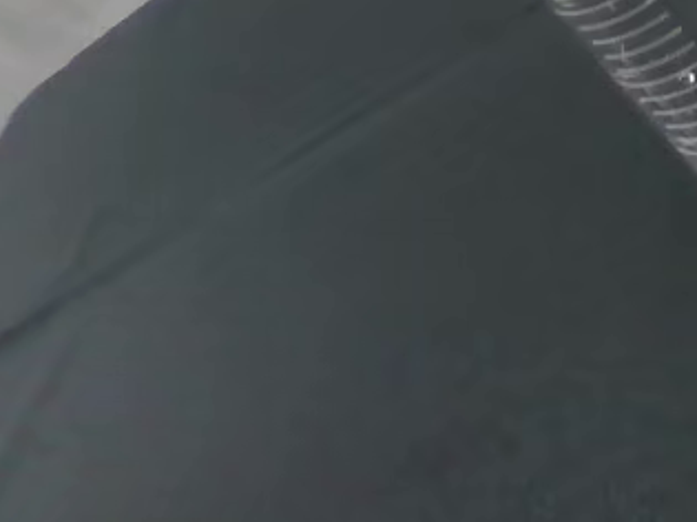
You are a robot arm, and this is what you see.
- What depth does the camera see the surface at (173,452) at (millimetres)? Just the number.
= 442
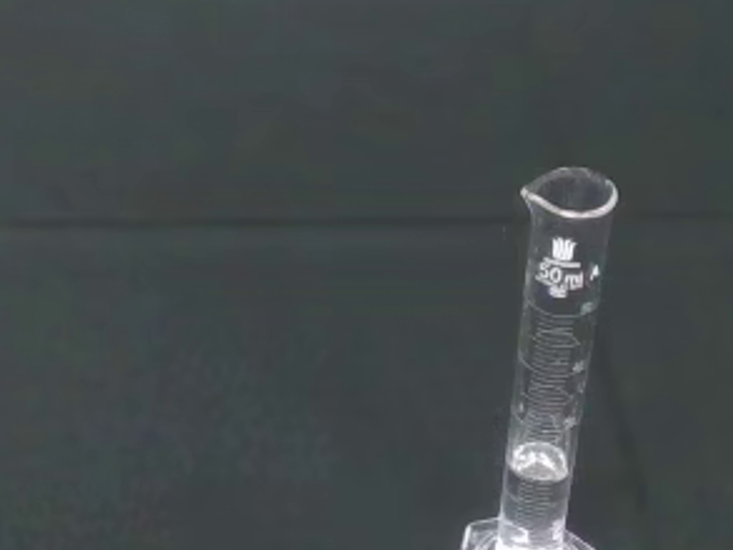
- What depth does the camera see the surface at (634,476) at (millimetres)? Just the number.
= 673
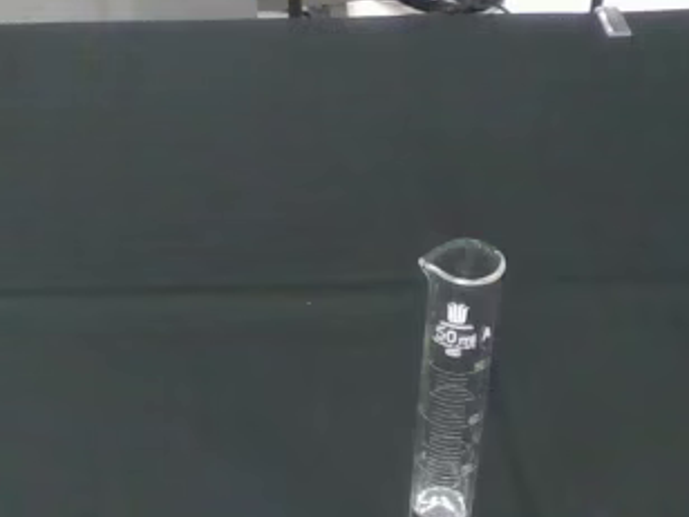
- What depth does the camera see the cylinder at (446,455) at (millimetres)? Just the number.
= 543
